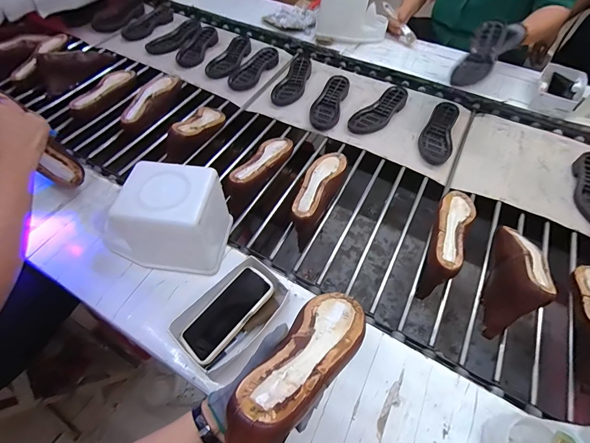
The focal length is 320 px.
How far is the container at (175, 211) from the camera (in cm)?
59.4
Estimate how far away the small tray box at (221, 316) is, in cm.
55.1
